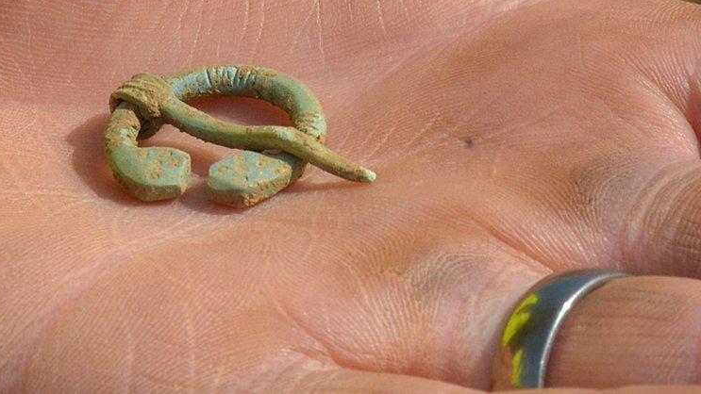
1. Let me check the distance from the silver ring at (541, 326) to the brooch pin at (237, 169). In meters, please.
The distance is about 0.05 m.
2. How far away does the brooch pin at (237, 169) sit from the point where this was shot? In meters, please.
Its depth is about 0.20 m.
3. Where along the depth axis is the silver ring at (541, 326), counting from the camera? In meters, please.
0.17 m, roughly.
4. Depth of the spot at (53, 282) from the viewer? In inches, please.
Its depth is about 7 in.
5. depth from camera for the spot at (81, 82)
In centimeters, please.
Roughly 23 cm.
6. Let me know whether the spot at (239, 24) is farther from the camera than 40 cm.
No
